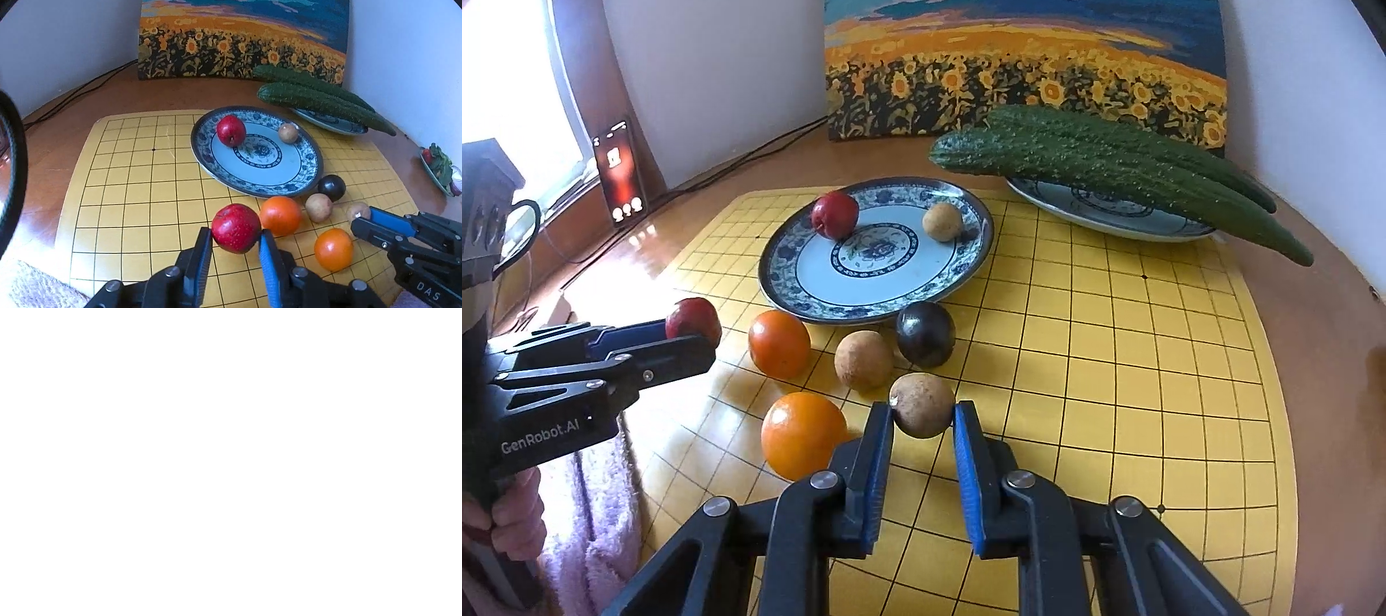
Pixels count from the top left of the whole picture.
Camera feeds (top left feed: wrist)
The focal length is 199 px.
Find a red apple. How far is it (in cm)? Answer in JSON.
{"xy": [236, 232], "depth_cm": 10.7}
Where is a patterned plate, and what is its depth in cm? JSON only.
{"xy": [310, 169], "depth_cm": 20.8}
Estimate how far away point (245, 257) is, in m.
0.144
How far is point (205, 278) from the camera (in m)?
0.087
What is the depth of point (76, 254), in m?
0.115
